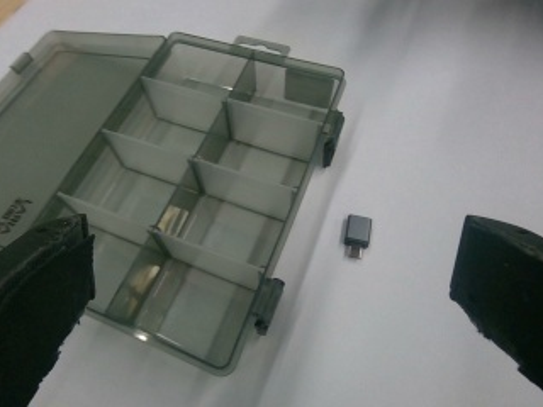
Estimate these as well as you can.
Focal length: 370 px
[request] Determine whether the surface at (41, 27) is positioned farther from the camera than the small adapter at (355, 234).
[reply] Yes
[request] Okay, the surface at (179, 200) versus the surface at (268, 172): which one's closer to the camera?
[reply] The surface at (179, 200)
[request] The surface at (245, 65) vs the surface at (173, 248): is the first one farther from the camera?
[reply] Yes
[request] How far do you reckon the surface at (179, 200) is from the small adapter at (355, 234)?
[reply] Around 10.8 centimeters
